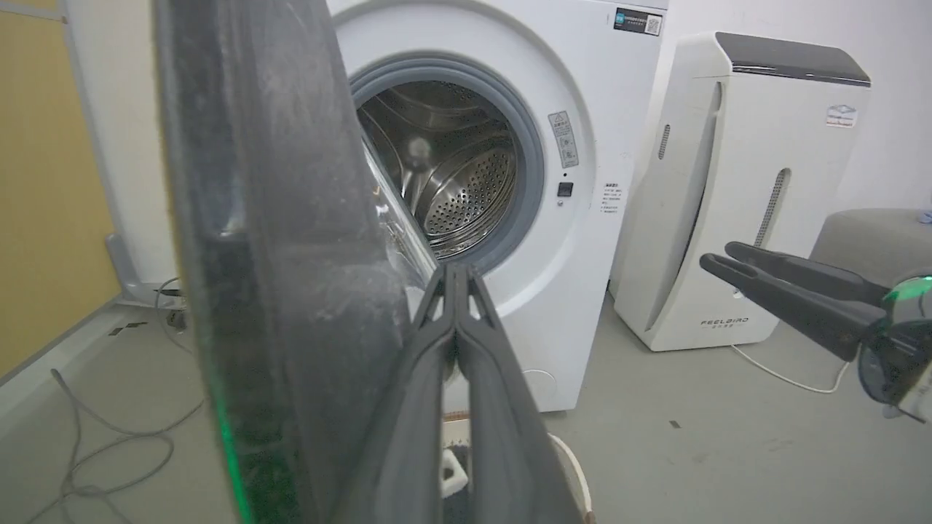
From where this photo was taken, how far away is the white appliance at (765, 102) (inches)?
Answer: 25.9
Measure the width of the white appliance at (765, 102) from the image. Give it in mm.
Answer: 411
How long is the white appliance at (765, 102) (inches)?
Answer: 29.0
